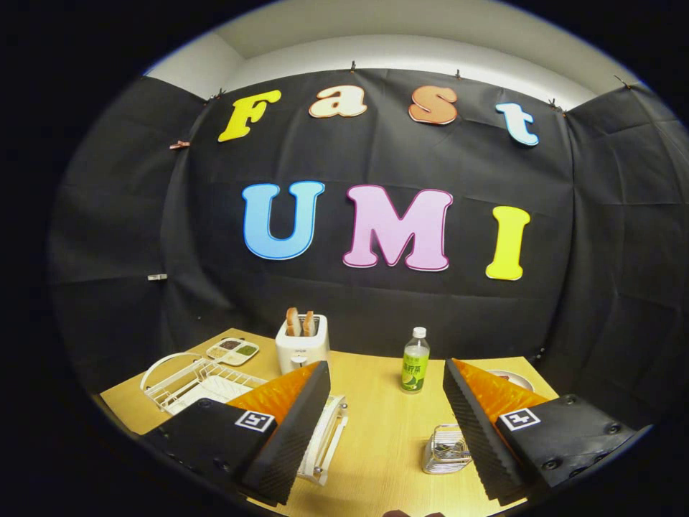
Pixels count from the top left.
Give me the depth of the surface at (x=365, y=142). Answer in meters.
0.725 meters.
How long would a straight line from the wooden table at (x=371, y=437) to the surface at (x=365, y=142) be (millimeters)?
956 millimeters.
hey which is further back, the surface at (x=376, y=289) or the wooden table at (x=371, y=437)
The surface at (x=376, y=289).
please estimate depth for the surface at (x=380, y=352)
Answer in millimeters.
760 millimeters.
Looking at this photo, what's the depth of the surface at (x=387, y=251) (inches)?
28.6 inches.
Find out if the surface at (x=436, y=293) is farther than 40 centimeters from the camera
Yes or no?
Yes.
